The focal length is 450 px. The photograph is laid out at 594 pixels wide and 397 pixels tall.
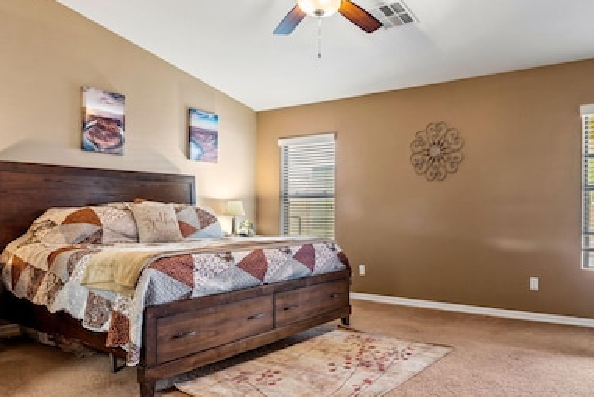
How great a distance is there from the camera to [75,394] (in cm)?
281

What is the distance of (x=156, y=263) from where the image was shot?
107 inches

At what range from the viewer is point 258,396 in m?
2.61

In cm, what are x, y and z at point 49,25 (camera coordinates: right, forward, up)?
(-221, 450, 157)

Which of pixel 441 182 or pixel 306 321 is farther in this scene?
pixel 441 182

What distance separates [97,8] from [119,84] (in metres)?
0.76

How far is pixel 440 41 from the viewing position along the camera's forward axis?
13.0 feet

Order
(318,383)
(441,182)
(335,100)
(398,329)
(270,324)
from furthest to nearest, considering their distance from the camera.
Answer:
(335,100)
(441,182)
(398,329)
(270,324)
(318,383)

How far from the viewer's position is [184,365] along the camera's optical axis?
2789mm

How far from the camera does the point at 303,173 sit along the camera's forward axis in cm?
610

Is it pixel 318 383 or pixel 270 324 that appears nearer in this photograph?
pixel 318 383

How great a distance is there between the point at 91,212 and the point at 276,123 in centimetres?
288

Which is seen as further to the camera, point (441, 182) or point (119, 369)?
point (441, 182)

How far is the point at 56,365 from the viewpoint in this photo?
133 inches

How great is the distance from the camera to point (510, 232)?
426cm

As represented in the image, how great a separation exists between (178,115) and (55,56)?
4.42 feet

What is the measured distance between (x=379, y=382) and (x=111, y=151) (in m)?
3.63

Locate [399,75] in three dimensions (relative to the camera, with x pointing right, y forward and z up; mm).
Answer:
(1134, 4789, 1335)

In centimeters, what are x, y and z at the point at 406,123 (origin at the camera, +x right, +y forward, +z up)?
(128, 507, 86)

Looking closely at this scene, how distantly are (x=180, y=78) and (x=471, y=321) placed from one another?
13.9 feet

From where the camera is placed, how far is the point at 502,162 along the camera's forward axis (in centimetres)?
433

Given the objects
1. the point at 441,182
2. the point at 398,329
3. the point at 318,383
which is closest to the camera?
the point at 318,383

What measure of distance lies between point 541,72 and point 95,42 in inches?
173
